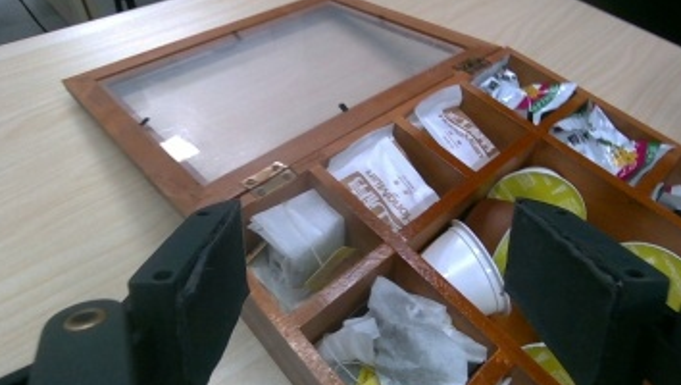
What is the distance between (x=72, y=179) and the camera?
259mm

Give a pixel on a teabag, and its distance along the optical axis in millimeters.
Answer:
(301,231), 196 millimeters

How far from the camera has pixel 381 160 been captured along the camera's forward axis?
0.24m

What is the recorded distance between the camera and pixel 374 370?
0.17 metres

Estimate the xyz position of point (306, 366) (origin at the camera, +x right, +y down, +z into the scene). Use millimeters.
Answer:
(-12, 64, 153)

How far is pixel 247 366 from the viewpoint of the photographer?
0.652ft

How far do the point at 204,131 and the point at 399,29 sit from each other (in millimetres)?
192

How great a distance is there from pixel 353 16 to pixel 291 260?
280mm

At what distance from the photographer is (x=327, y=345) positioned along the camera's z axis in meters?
0.18

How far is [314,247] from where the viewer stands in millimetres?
192

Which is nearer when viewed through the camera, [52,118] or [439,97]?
[439,97]

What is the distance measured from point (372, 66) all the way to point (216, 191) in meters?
0.19

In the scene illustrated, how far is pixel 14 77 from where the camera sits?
0.32 m

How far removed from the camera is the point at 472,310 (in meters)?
0.17

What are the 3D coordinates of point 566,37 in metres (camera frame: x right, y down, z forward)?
(0.238, -0.163, 0.442)

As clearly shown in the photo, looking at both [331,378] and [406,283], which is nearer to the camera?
[331,378]

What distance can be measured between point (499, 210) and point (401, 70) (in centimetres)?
16.0

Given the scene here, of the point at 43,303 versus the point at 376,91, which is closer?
the point at 43,303
